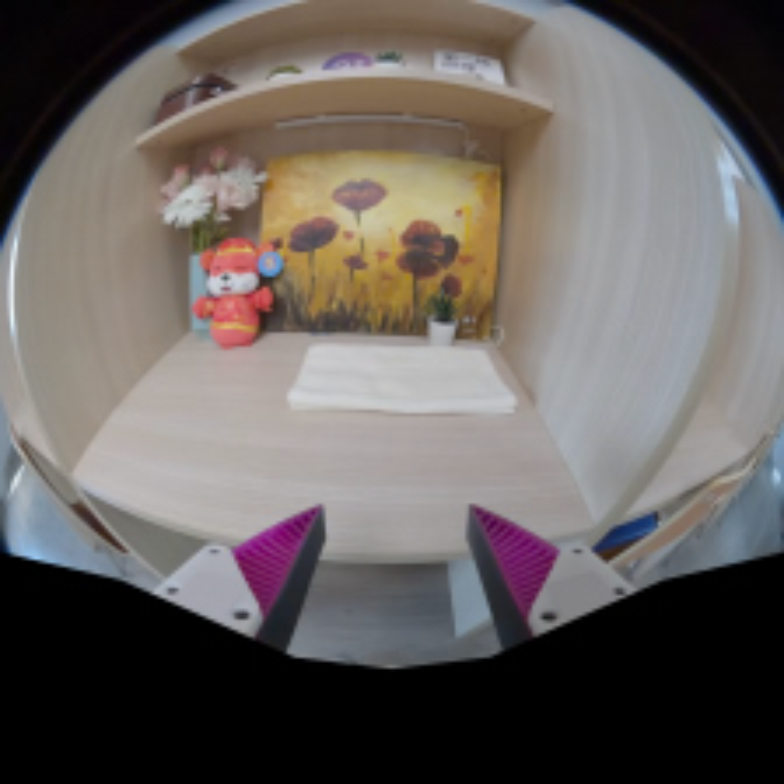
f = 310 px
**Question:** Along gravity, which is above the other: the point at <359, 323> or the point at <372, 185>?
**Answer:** The point at <372, 185> is higher.

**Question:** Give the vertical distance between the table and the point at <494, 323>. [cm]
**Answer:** It's 4.5 centimeters up.

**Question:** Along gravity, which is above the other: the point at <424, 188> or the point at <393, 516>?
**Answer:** It's the point at <424, 188>.

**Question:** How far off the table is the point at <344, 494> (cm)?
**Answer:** It's 0.0 centimeters up.

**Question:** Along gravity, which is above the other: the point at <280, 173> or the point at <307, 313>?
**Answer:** The point at <280, 173> is higher.

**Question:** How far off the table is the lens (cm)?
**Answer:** The camera is at 27.4 centimeters.

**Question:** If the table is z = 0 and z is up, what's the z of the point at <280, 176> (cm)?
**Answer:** Its height is 34.4 centimeters.

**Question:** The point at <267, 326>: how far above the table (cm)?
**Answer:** Its height is 1.7 centimeters.

